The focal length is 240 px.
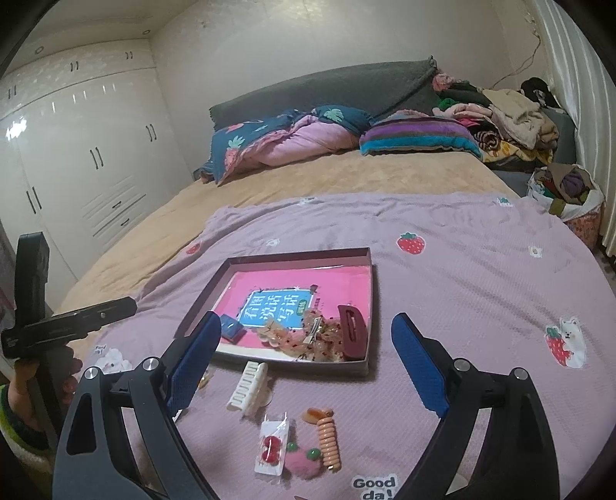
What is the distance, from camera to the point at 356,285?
0.393 metres

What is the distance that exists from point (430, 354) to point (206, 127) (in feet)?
9.411

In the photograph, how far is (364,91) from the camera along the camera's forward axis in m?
1.549

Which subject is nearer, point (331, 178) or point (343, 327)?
point (343, 327)

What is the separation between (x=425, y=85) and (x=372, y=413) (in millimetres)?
2108

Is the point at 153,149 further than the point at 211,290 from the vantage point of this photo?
Yes

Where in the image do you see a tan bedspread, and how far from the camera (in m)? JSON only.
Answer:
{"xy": [308, 181], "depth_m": 0.940}

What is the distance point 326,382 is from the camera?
261mm

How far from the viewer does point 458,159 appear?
81.0cm

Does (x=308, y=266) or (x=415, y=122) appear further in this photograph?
(x=415, y=122)

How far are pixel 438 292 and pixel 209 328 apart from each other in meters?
0.335

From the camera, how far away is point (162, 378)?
6.3 cm

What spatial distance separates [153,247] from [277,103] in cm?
166.9

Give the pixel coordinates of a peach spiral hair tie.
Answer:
(329, 442)

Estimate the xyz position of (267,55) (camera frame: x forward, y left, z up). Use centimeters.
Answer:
(164.6, 36.8, 188.6)

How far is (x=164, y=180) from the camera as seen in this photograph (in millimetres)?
2306

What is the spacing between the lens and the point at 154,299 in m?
0.483

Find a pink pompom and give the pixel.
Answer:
[304,462]

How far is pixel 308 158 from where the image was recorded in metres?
1.283

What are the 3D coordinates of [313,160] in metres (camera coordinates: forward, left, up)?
(1.255, -0.045, 0.518)
